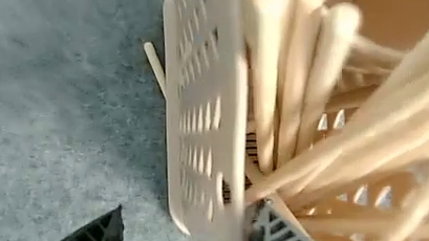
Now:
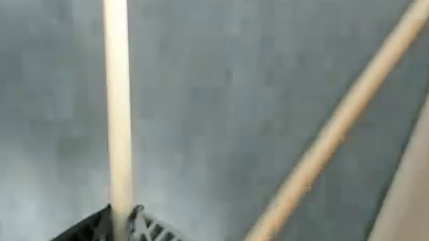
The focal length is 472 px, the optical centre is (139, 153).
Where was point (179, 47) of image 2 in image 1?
[129, 10]
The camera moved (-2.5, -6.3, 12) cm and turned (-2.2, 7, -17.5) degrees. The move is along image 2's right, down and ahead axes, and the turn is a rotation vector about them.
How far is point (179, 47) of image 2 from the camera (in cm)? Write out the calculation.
In image 1: (129, 10)
Lens distortion: small
Corrected for the turn = (129, 10) rotated by (2.2, -7, 17.5) degrees = (119, -16)
Parallax in y = -16 - 47 = -63 px
Pixels from centre = -16 - 153 = -169 px
Depth = (focal length * move down - pixels from centre * move ahead) / parallax = (472 * (-6.3) - (-169) * 12) / (-63) = (-2973.6 - (-2028)) / (-63) = -945.6 / (-63) = 15.0 cm
